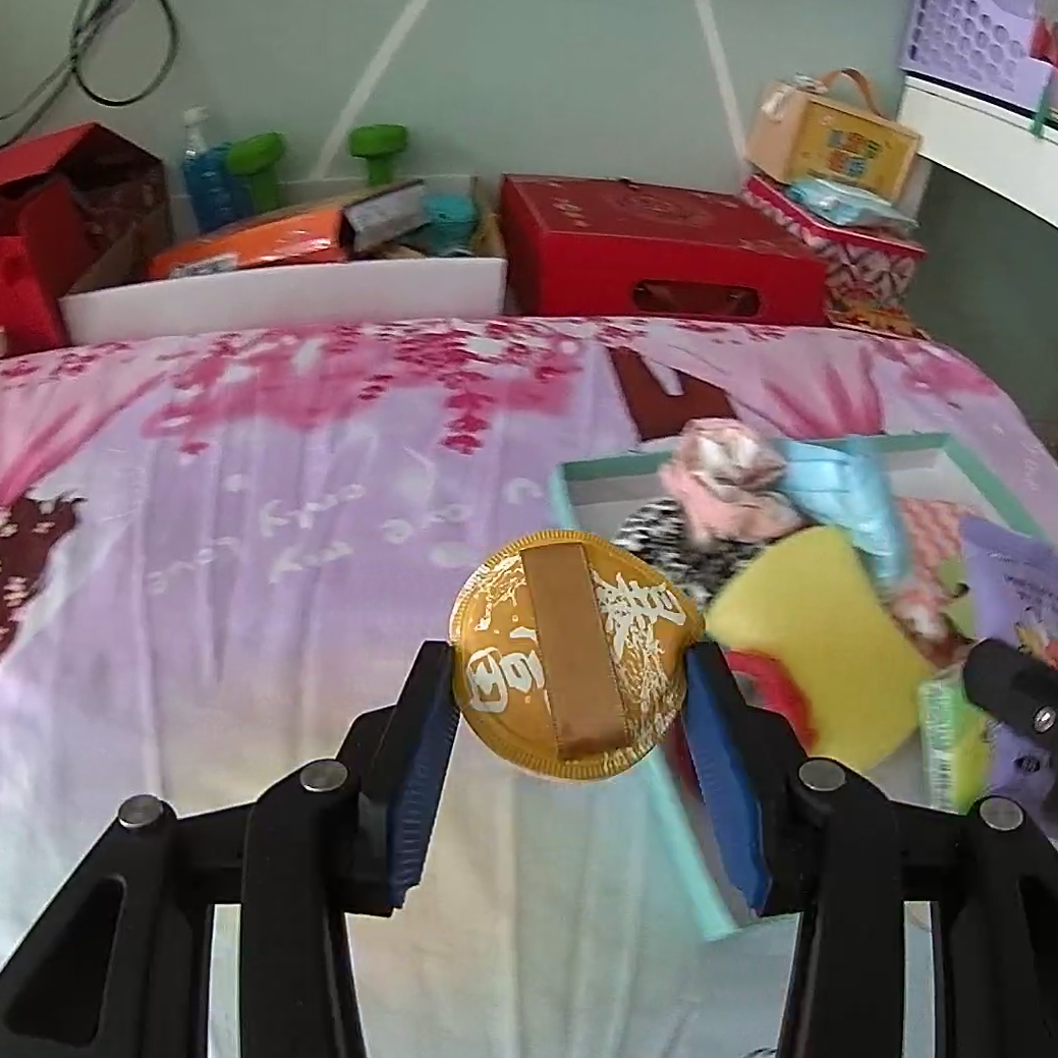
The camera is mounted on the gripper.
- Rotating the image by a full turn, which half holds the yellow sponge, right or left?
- right
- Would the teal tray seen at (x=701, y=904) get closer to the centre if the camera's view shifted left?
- no
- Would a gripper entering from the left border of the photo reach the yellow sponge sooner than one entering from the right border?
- no
